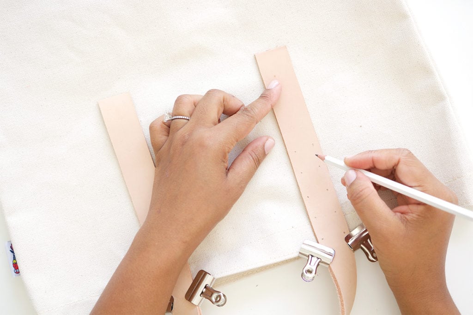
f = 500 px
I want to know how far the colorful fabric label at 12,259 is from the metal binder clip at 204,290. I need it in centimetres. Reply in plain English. approx 20.0cm
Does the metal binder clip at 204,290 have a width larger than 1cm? yep
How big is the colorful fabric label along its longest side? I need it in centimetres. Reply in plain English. That's around 3.6cm.
